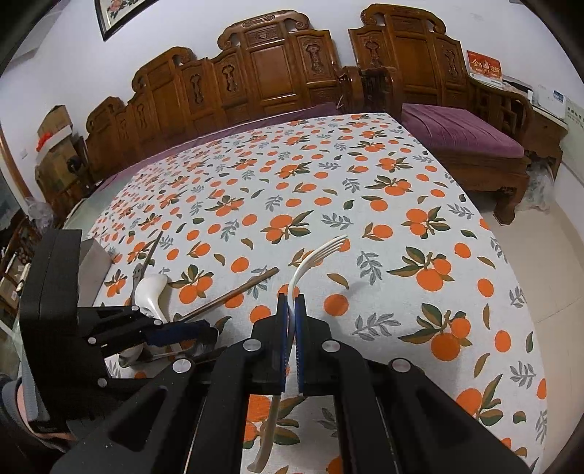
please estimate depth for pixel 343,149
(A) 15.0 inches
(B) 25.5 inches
(A)
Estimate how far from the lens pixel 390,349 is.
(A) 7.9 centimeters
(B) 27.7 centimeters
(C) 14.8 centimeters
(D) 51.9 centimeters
(C)
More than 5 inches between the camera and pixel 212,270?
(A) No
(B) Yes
(B)
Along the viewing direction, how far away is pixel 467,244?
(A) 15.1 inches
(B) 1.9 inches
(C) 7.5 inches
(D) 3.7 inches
(C)
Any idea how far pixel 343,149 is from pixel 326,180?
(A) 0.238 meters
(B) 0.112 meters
(B)
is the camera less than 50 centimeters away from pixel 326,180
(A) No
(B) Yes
(B)
